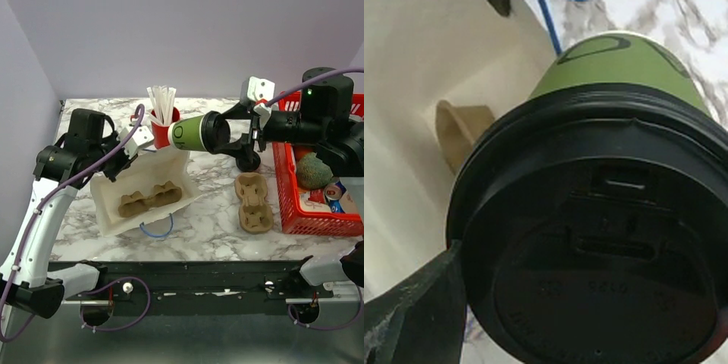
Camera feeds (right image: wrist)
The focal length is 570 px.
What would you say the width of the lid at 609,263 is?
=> The lid at 609,263 measures 0.083 metres across.
